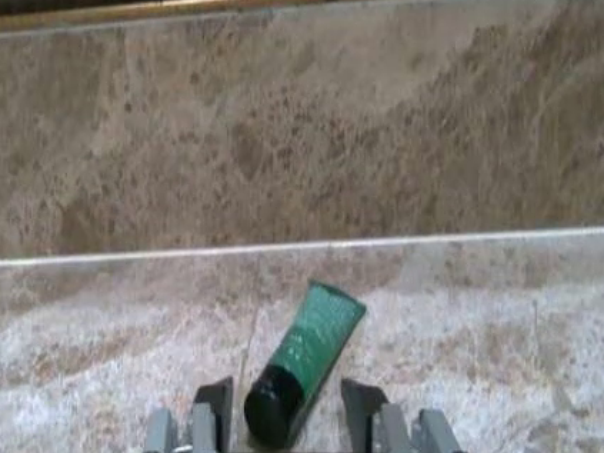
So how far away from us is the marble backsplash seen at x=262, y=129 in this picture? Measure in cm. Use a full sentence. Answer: The camera is separated from the marble backsplash seen at x=262, y=129 by 30.0cm.
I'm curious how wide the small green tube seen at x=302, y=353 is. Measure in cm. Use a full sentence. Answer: From the image, the width of the small green tube seen at x=302, y=353 is estimated at 2.9cm.
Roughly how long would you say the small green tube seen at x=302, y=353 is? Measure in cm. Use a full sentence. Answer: The true length of the small green tube seen at x=302, y=353, not its pixel size, is 9.1cm.
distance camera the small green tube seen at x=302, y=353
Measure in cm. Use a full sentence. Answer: The depth of the small green tube seen at x=302, y=353 is 22.7cm.
